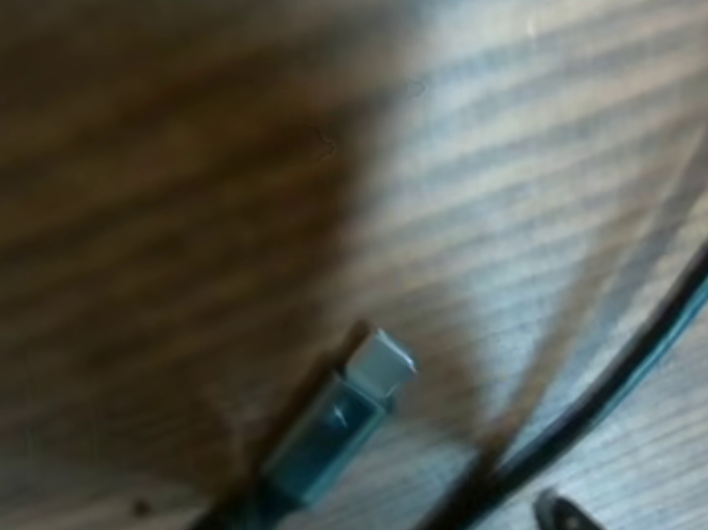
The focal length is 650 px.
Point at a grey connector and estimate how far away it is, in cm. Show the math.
Position in the image: (351, 404)
Opposite edges: (281, 492), (398, 342)
Size in pixels = √((398 - 281)² + (492 - 342)²) = 190 px
Real size ≈ 3.0 cm
Depth = focal length · real size / size in pixels = 650 · 3.0 / 190 = 10.3 cm
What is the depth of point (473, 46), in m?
0.08
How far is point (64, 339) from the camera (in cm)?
8.6
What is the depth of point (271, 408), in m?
0.10
